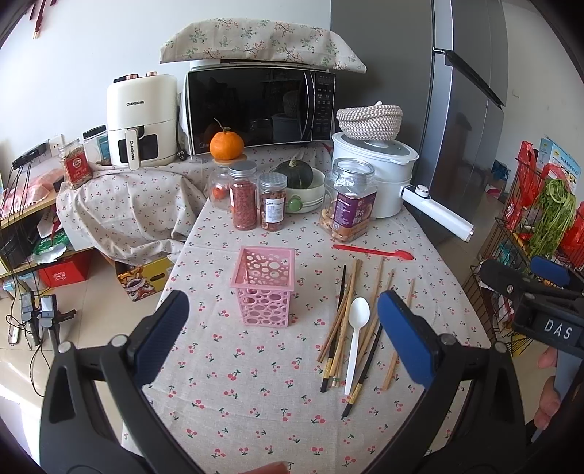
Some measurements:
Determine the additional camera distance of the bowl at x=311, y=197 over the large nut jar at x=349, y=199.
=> Approximately 109mm.
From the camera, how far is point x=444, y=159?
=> Approximately 533mm.
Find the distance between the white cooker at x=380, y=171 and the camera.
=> Approximately 460mm.
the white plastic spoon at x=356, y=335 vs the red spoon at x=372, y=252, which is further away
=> The red spoon.
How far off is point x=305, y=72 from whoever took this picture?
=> Approximately 541mm.
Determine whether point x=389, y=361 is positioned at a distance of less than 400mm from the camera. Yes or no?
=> Yes.
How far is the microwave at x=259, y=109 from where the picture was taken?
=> Approximately 571mm.
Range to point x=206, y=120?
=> Approximately 527mm.
